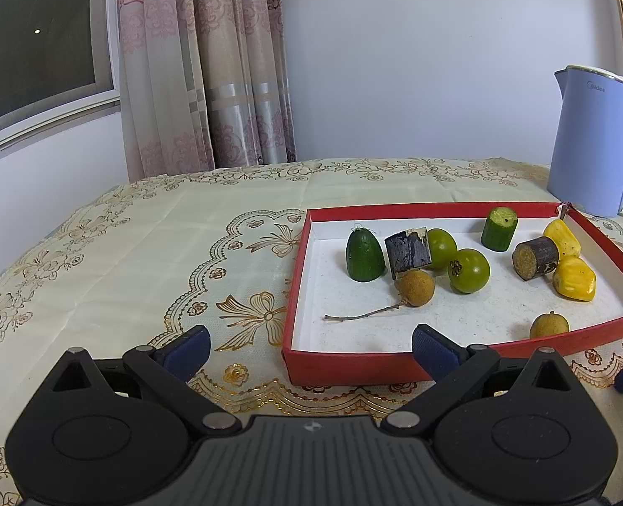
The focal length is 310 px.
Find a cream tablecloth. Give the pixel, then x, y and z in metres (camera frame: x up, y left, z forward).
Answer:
(105, 268), at (-0.018, 0.249, 0.321)

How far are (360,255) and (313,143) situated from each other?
3.740 feet

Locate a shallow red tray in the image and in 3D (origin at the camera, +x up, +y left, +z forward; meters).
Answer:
[348,368], at (-0.064, -0.021, 0.165)

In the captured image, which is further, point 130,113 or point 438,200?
point 130,113

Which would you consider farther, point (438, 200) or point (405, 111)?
point (405, 111)

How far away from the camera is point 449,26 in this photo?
82.3 centimetres

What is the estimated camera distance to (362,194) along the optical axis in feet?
1.417

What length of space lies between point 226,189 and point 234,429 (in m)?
0.480

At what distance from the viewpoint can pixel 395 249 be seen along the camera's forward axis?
0.238m

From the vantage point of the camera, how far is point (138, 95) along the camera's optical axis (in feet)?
2.282

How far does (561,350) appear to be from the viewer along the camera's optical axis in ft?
0.489

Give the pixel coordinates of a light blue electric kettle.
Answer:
(587, 142)

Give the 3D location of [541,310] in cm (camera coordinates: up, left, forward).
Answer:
(-4.7, -19.0, 20.5)

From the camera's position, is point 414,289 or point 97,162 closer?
point 414,289

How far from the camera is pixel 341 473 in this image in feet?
0.142

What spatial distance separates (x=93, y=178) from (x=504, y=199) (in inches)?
39.96

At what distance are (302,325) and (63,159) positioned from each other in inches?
34.78

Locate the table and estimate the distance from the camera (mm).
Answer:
(147, 242), 367 mm

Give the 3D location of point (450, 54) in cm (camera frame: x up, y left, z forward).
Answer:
(71.7, -49.9, 88.4)

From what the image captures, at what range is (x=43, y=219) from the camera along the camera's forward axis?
0.634m

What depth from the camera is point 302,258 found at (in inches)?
10.14
